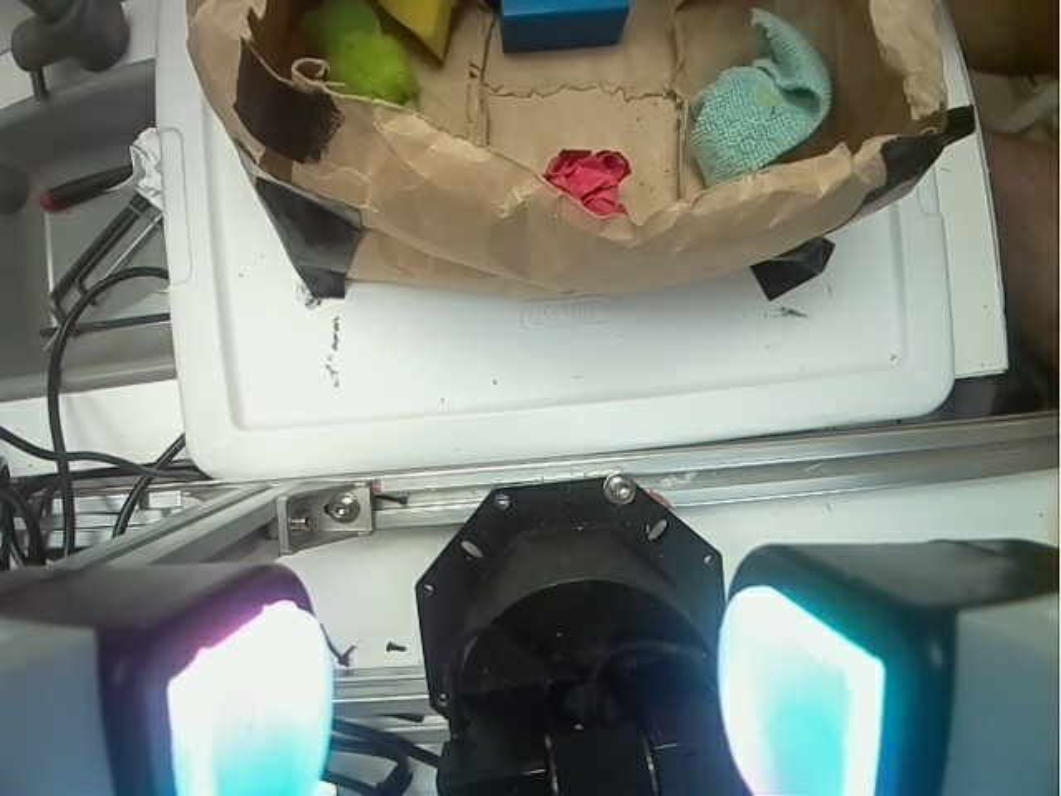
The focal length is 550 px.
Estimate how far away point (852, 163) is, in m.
0.164
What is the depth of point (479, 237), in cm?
18.4
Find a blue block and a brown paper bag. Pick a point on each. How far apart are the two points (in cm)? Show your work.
Blue block: pixel (572, 32), depth ≈ 26.4 cm
Brown paper bag: pixel (455, 203), depth ≈ 17.1 cm
Gap in the image plane ≈ 13.2 cm
Depth gap = 26.4 - 17.1 = 9.3 cm
Distance = √(gap in the image plane² + depth gap²) = √(13.2² + 9.3²) = 16.1 cm
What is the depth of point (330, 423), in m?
0.315
